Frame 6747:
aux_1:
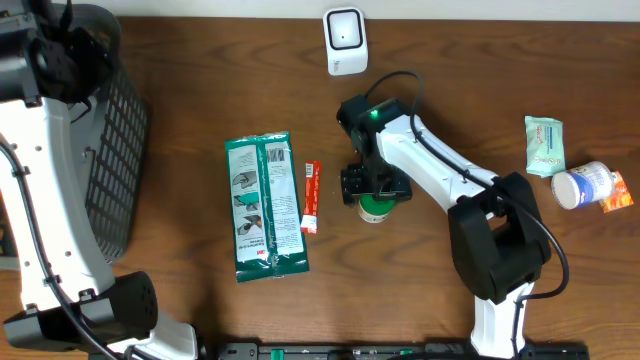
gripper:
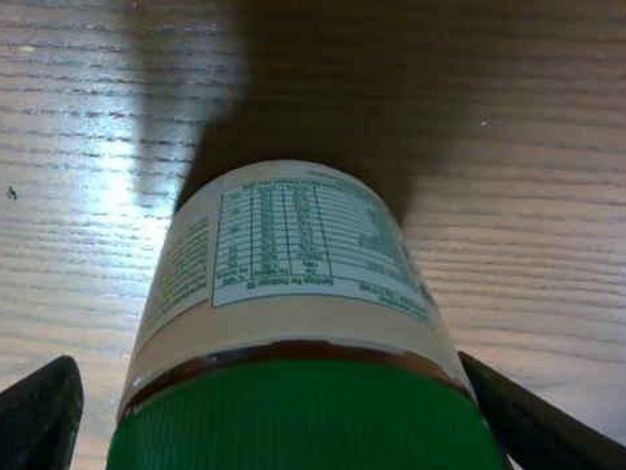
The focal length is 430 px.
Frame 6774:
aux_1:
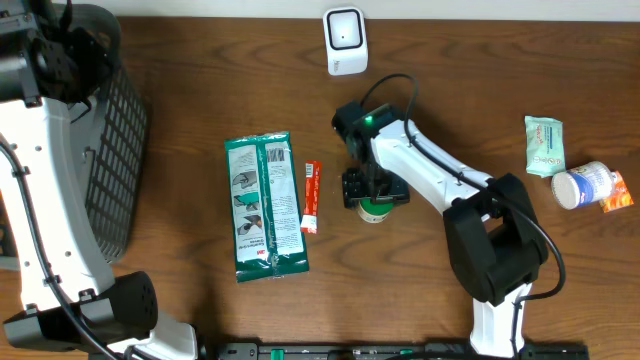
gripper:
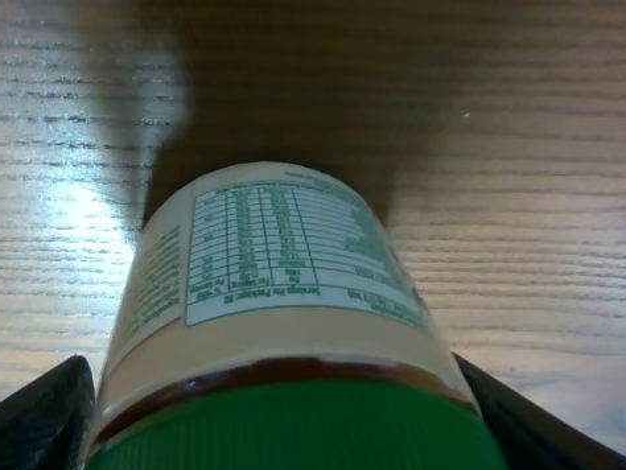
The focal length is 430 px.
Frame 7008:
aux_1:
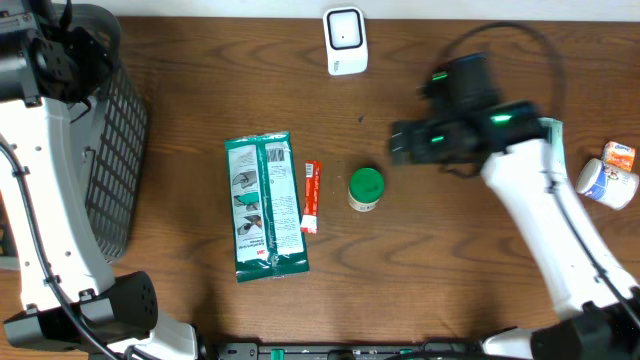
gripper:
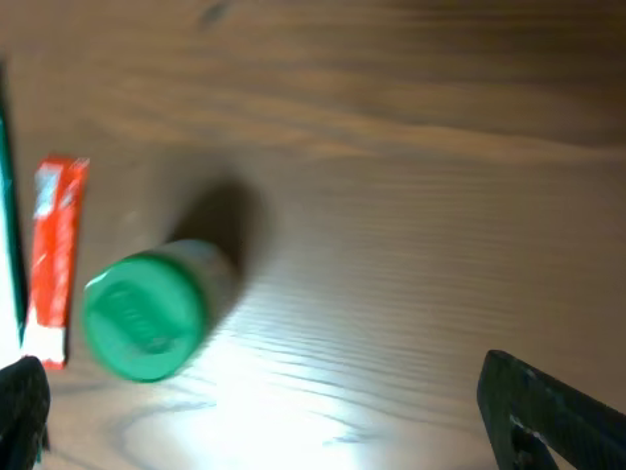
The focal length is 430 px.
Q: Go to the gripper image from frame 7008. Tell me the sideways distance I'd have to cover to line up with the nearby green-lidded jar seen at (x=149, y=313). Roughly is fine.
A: 2 in to the left.
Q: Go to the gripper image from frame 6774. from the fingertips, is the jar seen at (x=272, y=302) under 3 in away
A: Yes.
